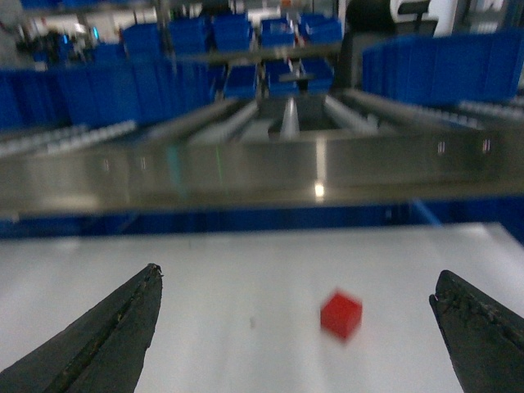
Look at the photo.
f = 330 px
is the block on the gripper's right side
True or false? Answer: true
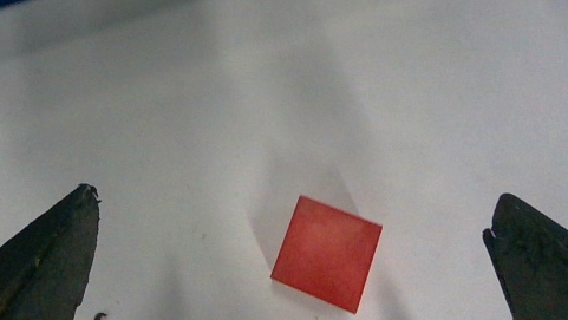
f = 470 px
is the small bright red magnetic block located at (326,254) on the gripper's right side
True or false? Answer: true
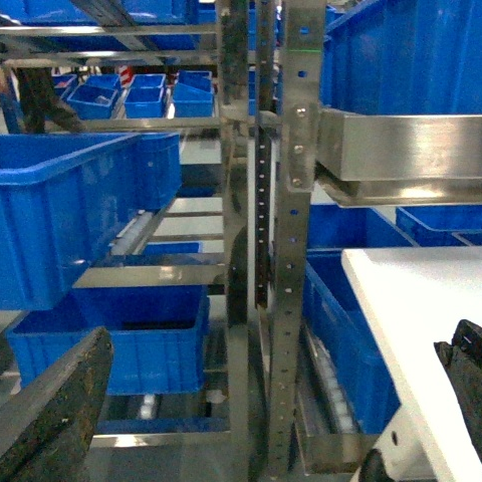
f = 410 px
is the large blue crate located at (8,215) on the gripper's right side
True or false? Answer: false
